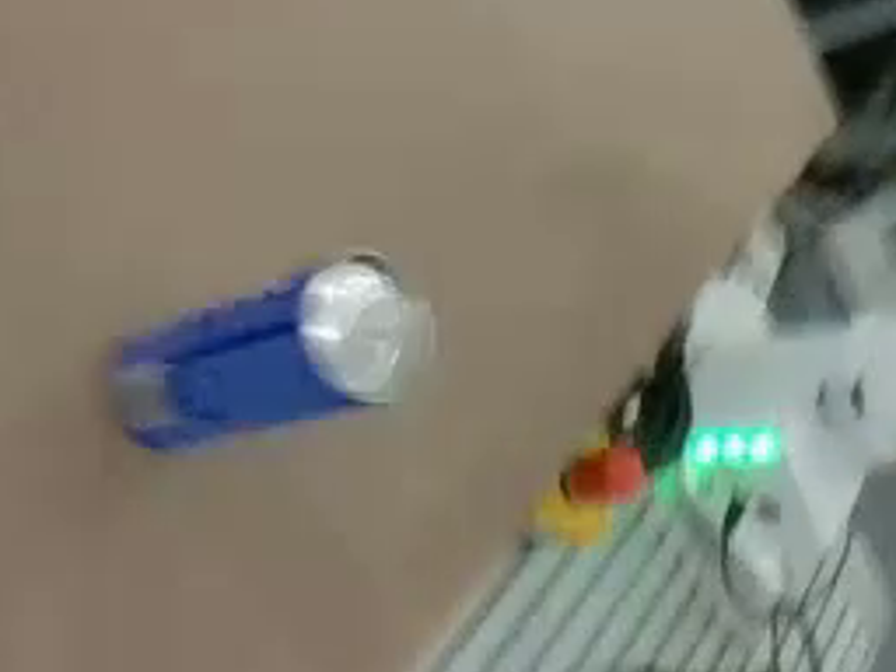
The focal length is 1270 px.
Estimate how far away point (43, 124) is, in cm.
45.8
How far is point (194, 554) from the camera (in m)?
0.500
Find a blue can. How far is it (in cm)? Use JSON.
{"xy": [274, 348], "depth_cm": 41.2}
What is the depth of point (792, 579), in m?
1.078
